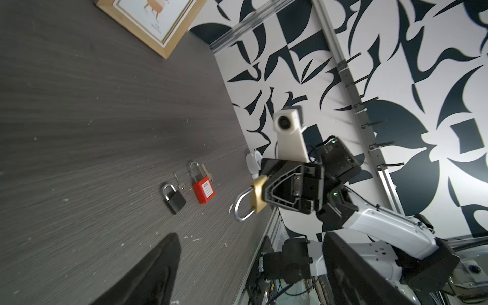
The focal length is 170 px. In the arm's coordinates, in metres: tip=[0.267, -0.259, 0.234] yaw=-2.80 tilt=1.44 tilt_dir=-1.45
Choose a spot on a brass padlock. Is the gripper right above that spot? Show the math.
Brass padlock: at (257, 195)
Where the gripper would land: (56, 295)
Offset right in the image ≈ 0.062 m
Offset up in the image ≈ 0.072 m
Image right, in the arm's axes = (cos(yaw), sin(yaw)) = (cos(-2.80), sin(-2.80)) = (-0.942, -0.335)
Image up, in the arm's axes = (-sin(yaw), cos(yaw)) = (0.335, -0.942)
Move = offset right × image right + offset up × image up = 0.062 × (-0.942, -0.335) + 0.072 × (0.335, -0.942) = (-0.034, -0.089) m
New position = tip + move = (0.267, -0.259) + (-0.034, -0.089) = (0.233, -0.348) m
Length of the move = √((-0.034)² + (-0.089)²) = 0.095 m
Lined up (within 0.02 m)? 0.095 ≥ 0.02, so no
